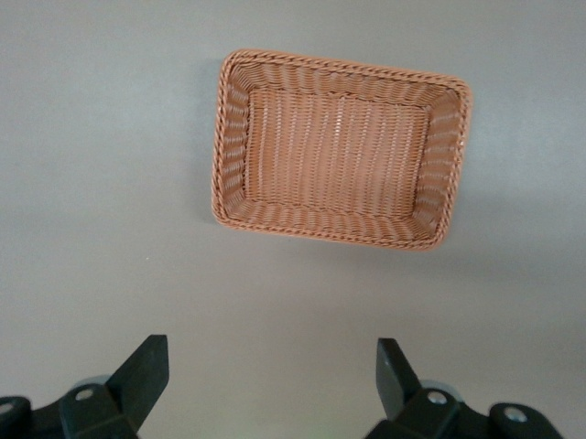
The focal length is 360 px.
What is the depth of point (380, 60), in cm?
52.9
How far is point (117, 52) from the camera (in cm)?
52.6
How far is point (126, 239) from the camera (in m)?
0.586
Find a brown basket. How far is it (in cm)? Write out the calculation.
Position in the image: (334, 150)
Opposite edges: (215, 135), (460, 165)
Apparent size = sqrt((460 - 215)^2 + (165 - 135)^2) = 247 px
Actual size ≈ 34.6 cm
Distance = focal length * actual size / apparent size = 360 * 34.6 / 247 = 50.4 cm
